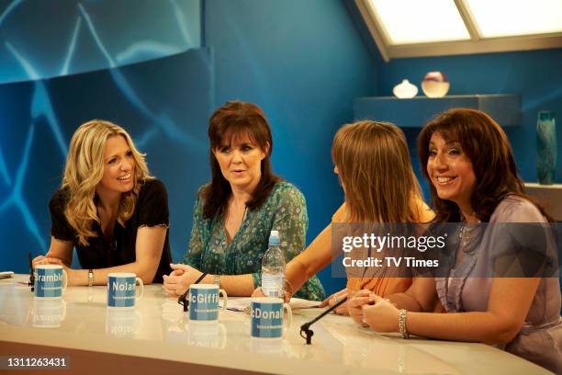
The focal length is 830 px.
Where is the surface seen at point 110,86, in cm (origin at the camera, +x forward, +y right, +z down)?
(478, -98, -58)

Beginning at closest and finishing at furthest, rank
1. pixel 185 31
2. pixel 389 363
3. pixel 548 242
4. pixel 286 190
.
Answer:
pixel 389 363
pixel 548 242
pixel 286 190
pixel 185 31

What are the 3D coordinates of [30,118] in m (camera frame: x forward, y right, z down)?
(4.84, -1.46, -0.40)

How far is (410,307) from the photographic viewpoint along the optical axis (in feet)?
8.48

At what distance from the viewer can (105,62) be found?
4746 millimetres

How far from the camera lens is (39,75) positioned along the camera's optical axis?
4.76 m

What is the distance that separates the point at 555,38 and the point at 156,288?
3.21 m

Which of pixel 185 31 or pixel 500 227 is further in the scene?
pixel 185 31

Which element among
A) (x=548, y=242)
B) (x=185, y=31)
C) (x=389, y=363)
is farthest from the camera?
(x=185, y=31)

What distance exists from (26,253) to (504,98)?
3.08 meters

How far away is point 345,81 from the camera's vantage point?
588cm

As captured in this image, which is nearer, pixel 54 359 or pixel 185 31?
pixel 54 359

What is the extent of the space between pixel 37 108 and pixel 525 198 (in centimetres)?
328

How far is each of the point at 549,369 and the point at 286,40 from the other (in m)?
3.45

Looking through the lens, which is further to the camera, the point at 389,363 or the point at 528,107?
the point at 528,107

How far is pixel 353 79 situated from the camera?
593 centimetres

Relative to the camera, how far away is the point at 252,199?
11.0ft

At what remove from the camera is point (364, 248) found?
110 inches

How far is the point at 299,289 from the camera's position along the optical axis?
10.7ft

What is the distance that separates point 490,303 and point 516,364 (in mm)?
221

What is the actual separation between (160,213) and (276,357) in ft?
5.51

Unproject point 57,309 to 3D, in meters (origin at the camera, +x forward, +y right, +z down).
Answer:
(2.62, -0.70, 0.38)

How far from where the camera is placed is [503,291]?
224 cm
